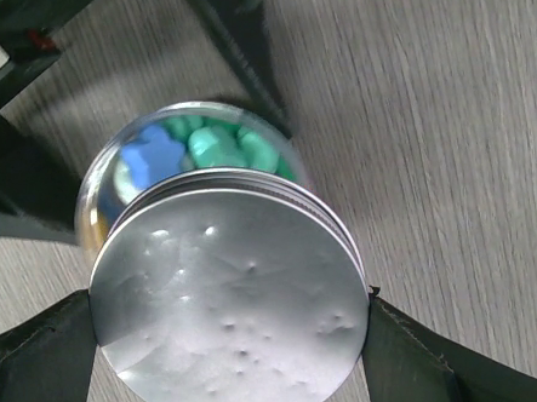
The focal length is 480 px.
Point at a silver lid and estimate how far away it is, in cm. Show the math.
Position in the image: (229, 298)
Edges: (94, 322), (362, 277)
Span in the image = √((362 − 94)² + (322 − 277)²) = 272 px
True span ≈ 7.7 cm
Depth = focal length × true span / span in the image = 480 × 7.7 / 272 = 13.6 cm
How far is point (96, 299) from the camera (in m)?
0.135
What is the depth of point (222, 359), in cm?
14.0
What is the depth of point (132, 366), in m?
0.142
